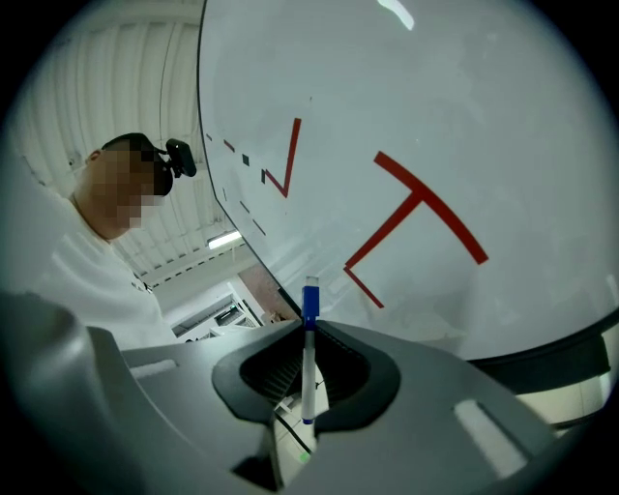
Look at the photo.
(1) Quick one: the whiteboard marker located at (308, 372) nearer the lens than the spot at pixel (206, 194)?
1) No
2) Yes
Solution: 2
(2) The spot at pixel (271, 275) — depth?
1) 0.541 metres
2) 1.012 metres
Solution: 1
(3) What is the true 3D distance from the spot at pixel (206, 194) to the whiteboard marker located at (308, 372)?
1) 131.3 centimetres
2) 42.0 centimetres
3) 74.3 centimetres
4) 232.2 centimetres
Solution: 4
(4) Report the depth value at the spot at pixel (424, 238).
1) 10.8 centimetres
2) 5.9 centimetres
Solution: 1
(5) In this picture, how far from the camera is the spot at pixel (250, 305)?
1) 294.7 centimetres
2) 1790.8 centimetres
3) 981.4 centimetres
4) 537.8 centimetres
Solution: 4
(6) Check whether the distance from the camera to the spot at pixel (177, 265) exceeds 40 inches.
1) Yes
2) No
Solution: 1
